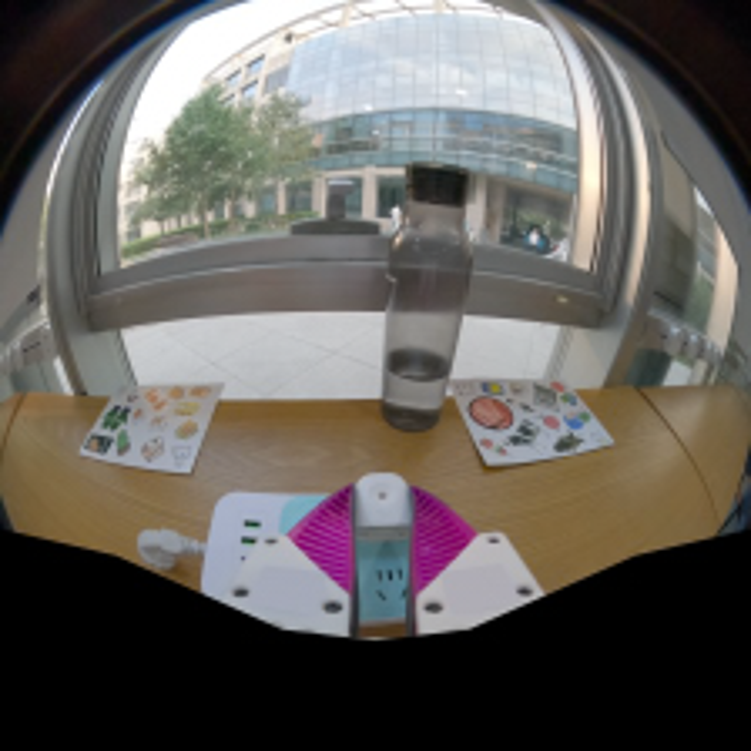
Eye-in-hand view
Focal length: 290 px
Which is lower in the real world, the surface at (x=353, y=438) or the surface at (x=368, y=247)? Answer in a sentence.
It's the surface at (x=353, y=438).
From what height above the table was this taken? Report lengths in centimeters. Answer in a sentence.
It's 21.3 cm up.
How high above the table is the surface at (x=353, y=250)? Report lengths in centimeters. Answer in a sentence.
It's 15.5 cm up.
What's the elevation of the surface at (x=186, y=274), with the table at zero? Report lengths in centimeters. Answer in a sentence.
Its height is 14.2 cm.
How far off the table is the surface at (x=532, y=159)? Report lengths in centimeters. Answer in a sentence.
It's 33.4 cm up.
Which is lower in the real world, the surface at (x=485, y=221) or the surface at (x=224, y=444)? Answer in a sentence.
It's the surface at (x=224, y=444).
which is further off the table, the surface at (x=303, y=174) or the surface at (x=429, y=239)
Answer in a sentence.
It's the surface at (x=303, y=174).
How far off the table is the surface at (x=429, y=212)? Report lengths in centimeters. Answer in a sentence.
Its height is 21.0 cm.
